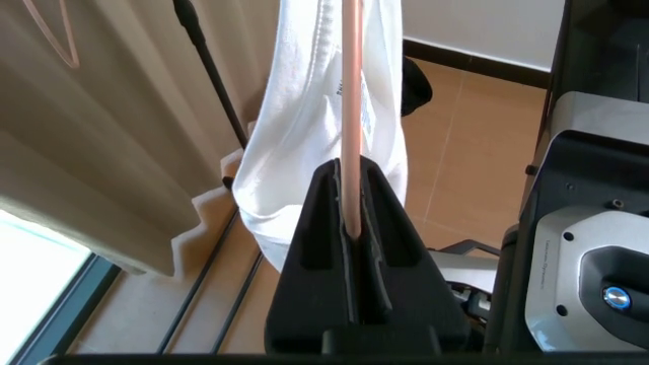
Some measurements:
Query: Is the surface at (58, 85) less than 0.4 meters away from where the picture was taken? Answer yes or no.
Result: no
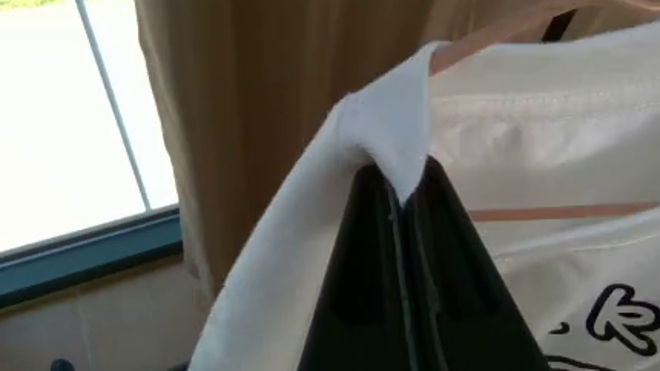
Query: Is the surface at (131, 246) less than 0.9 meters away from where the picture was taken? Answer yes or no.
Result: no
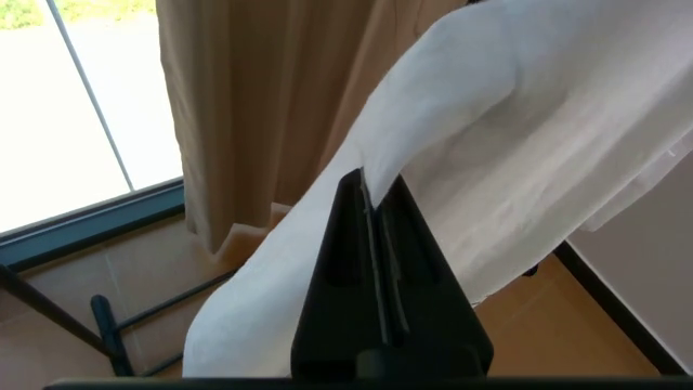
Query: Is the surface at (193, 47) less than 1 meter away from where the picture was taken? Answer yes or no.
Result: yes
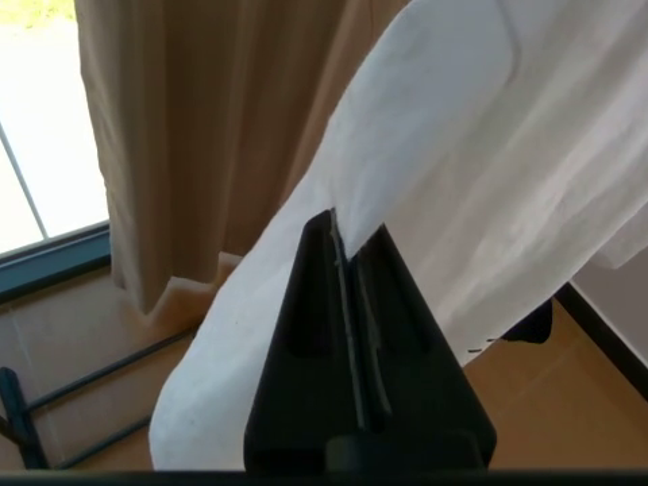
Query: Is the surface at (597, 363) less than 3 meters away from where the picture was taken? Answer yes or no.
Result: yes
